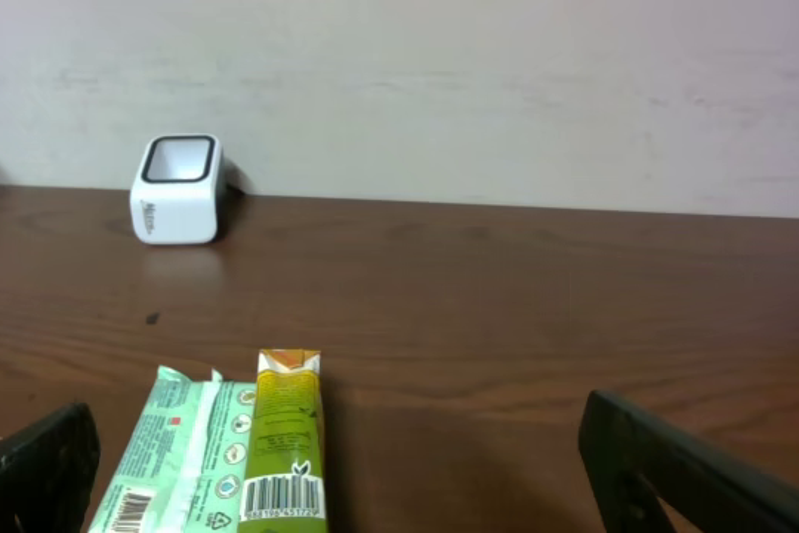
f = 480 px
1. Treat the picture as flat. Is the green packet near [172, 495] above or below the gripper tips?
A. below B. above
A.
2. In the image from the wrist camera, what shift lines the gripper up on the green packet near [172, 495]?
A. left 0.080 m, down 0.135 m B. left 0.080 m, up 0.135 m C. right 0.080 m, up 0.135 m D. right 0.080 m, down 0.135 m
A.
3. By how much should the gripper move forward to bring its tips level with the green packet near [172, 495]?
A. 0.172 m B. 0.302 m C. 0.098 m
C.
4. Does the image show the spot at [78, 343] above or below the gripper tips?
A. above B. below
A.
